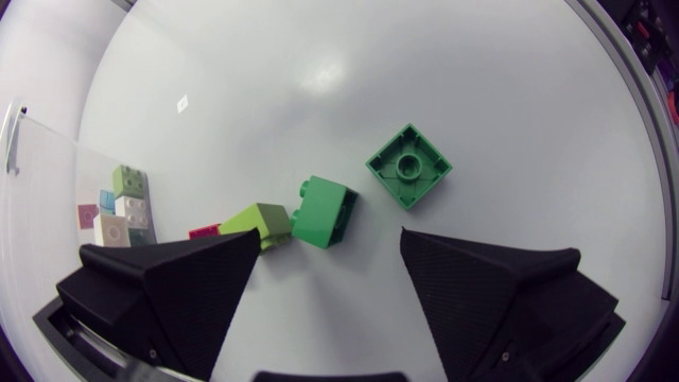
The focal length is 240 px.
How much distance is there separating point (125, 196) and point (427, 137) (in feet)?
0.843

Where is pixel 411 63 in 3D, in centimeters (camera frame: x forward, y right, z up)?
(14.5, 5.5, 7.5)

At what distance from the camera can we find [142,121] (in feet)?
0.746

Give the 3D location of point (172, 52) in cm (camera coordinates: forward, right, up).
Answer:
(23.5, -20.4, 15.7)

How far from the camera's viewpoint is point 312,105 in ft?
0.523

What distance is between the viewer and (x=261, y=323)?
0.144 metres

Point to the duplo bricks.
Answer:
(408, 167)

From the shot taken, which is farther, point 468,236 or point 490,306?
point 468,236

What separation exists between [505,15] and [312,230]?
22.3 cm

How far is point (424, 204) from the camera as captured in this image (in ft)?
0.423

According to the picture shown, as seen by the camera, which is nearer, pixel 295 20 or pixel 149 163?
pixel 295 20

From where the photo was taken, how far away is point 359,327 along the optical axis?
0.126 meters

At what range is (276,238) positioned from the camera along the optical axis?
0.128m

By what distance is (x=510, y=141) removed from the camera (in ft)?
0.388

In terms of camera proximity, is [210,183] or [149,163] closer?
[210,183]

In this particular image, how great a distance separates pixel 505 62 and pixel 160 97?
0.338 m

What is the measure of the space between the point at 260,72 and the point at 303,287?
0.164 m

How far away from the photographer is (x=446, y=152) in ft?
0.426
